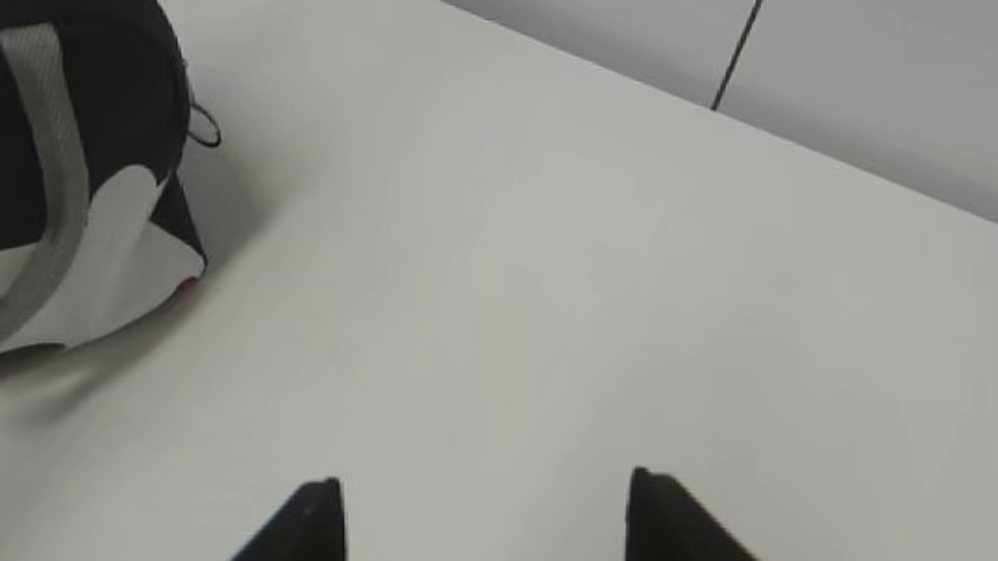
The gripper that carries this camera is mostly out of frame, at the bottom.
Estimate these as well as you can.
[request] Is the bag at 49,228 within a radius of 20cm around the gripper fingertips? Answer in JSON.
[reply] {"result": false}
